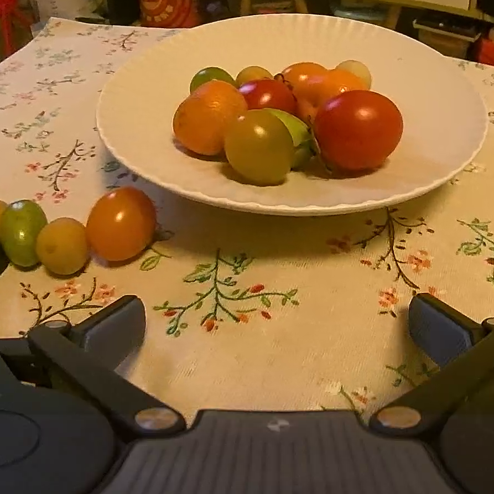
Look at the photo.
Determine the physical width of the olive-green tomato at (259, 149). Measure in m. Answer in JSON.
=> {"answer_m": 0.031}
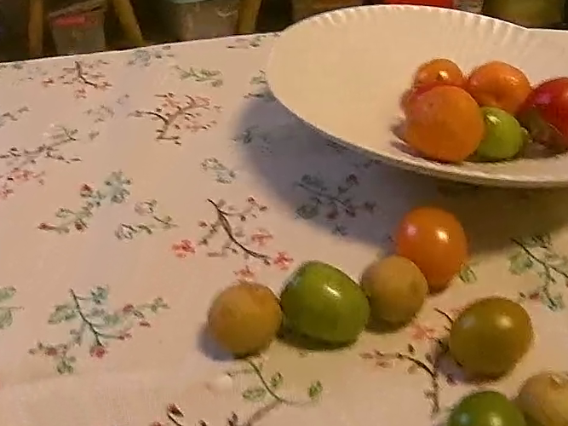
Determine the physical width of the green fruit at (326, 306). Measure in m. Answer in JSON.
=> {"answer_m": 0.033}
